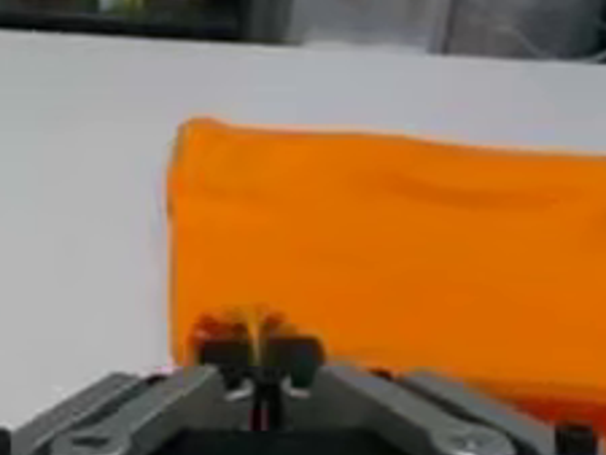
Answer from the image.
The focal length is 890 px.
- nearer of pixel [604, 340] and pixel [65, 98]: pixel [604, 340]
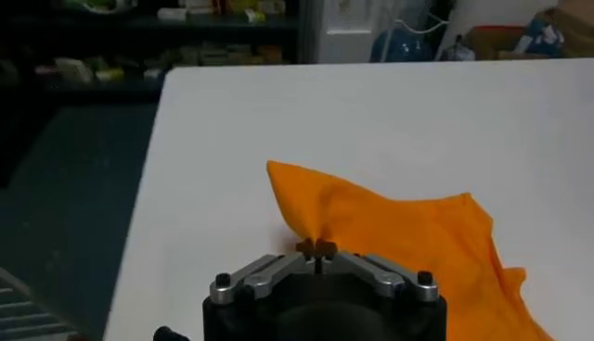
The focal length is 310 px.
- nearer of pixel [424, 44] and pixel [20, 254]: pixel [20, 254]
